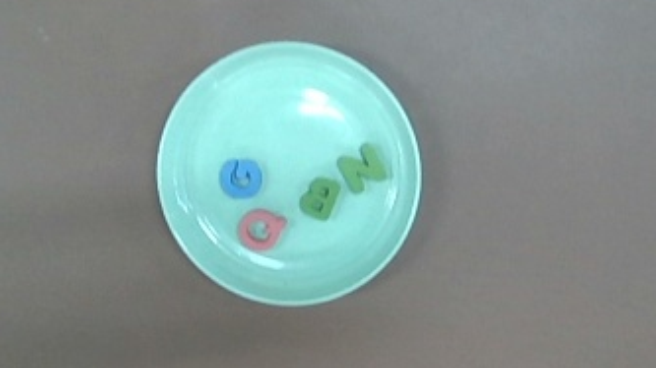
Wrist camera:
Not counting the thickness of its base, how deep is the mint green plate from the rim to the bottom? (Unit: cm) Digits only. 2
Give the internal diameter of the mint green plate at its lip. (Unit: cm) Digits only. 19
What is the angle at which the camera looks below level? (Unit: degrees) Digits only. 83
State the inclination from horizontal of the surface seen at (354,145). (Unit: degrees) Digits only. 5
